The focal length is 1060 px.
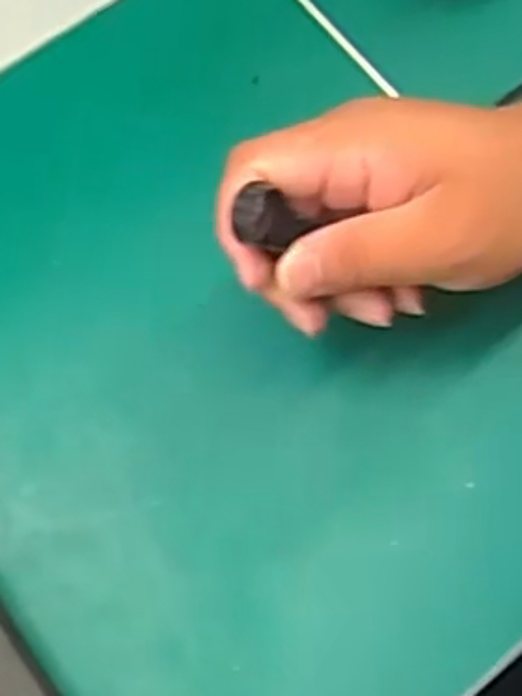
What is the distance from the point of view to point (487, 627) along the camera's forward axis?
42.0cm

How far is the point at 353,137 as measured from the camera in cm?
37.6

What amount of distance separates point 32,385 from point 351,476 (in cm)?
14.0

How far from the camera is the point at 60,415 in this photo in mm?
458

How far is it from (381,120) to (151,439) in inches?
6.55

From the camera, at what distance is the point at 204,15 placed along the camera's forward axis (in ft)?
1.685

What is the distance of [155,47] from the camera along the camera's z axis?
1.662 ft

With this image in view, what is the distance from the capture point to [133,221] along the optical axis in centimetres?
48.5

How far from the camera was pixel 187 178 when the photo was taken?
491mm

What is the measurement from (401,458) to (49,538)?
14.5 cm

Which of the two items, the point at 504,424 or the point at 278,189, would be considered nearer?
the point at 278,189

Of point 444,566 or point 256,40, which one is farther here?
point 256,40

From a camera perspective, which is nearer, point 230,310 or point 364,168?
point 364,168

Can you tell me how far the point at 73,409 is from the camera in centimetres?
45.8

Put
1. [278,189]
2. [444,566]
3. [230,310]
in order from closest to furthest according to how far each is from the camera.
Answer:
[278,189] < [444,566] < [230,310]

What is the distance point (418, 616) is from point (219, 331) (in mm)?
145

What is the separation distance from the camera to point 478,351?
45.2 cm

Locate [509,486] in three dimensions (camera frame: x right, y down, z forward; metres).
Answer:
(0.102, 0.056, 0.435)

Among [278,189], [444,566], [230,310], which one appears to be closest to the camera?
[278,189]

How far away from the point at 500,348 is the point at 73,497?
18.8 cm

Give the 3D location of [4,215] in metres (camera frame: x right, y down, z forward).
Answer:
(-0.114, -0.060, 0.482)

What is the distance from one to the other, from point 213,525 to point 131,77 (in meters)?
0.213

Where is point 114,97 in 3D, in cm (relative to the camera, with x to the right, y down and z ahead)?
(-6.9, -11.8, 49.8)
